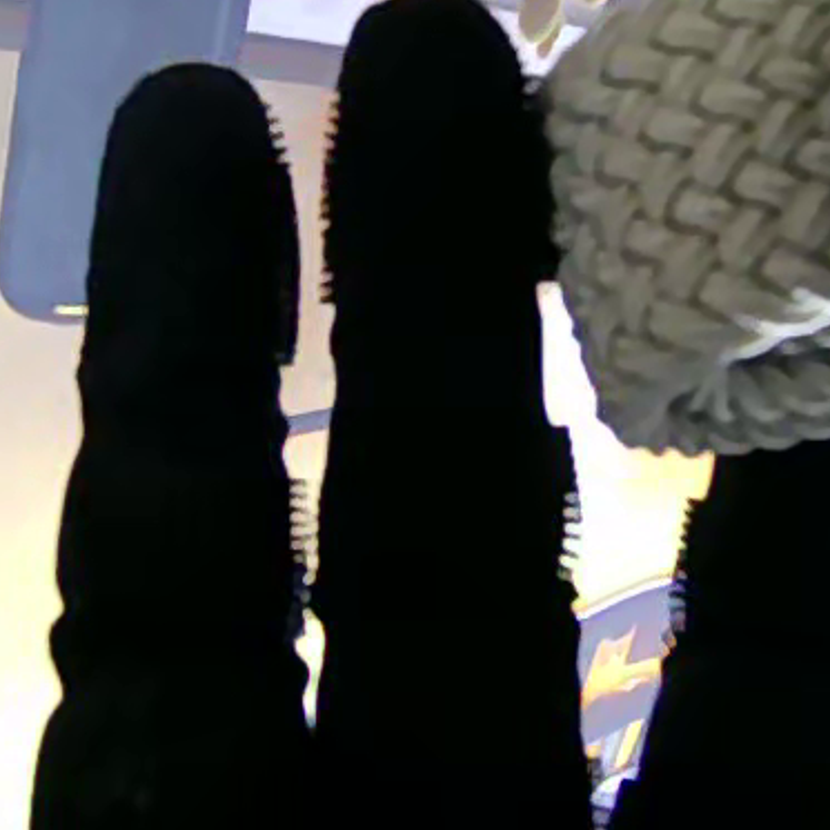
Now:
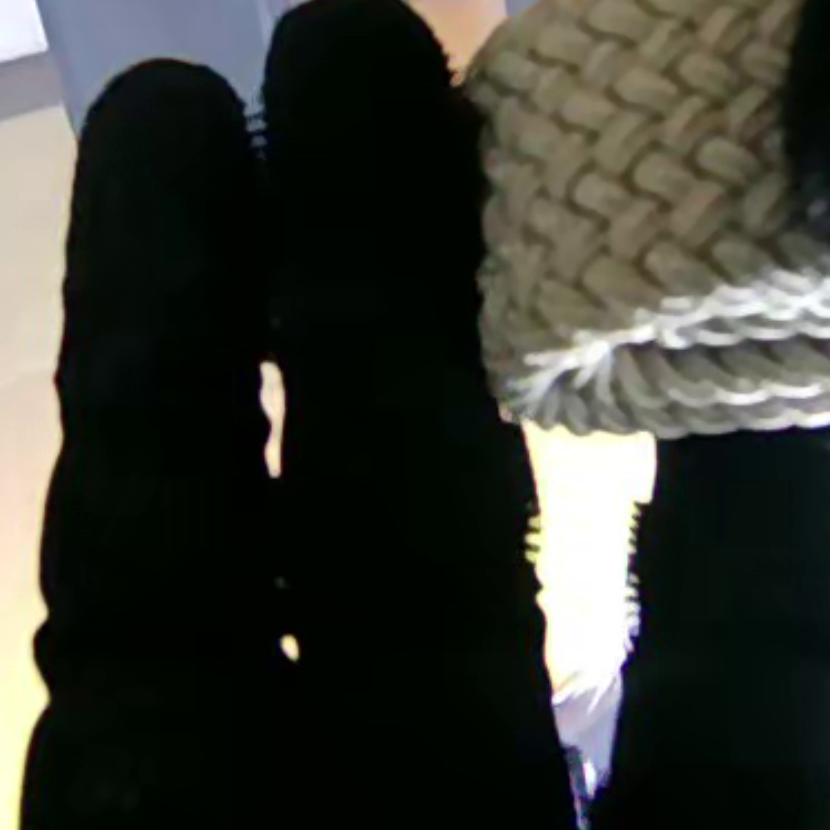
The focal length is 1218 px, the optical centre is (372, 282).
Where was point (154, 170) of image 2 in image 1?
moved
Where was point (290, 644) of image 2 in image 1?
moved
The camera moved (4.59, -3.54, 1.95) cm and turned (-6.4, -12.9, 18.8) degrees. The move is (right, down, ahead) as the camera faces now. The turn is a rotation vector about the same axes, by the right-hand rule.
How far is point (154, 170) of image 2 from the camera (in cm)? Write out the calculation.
Same point in image 1: it moved, so can't triangulate
Depth by eye ≈ 10.4 cm
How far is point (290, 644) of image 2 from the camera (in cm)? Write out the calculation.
Same point in image 1: it moved, so can't triangulate
Depth by eye ≈ 10.4 cm
